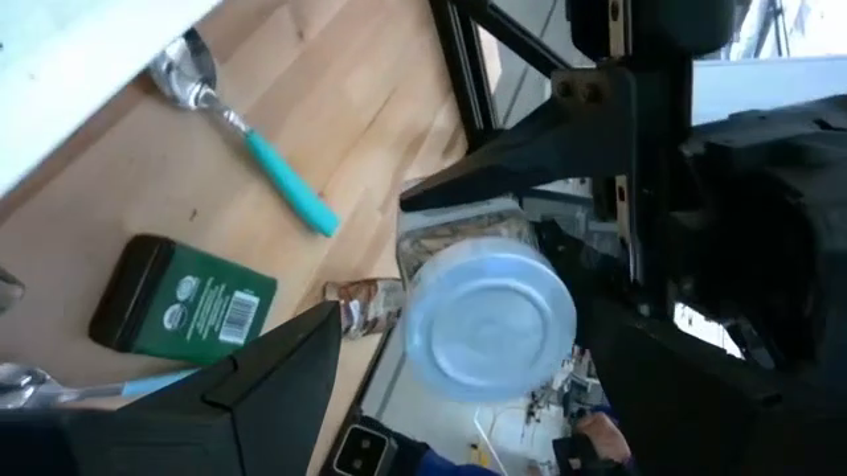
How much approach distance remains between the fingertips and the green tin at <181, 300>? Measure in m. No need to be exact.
0.10
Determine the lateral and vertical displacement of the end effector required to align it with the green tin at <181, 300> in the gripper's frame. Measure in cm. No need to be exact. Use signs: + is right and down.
-14, 5
